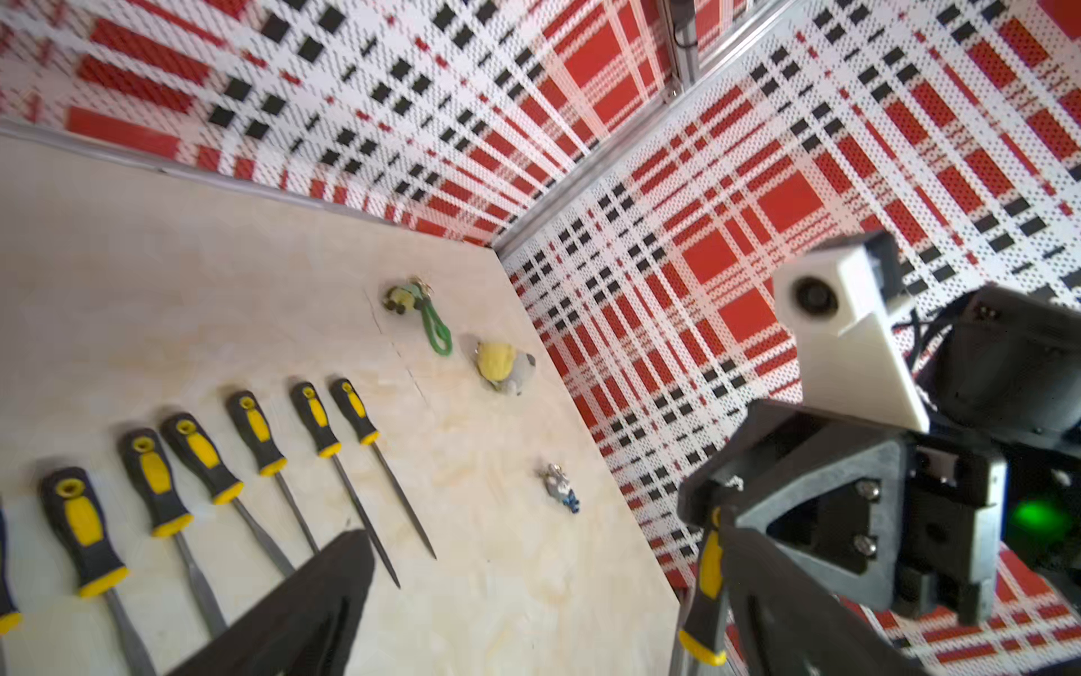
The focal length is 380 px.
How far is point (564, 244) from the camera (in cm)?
80.2
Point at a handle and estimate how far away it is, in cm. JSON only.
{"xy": [186, 435], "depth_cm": 23.9}
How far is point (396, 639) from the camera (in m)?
0.287
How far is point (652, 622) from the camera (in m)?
0.573
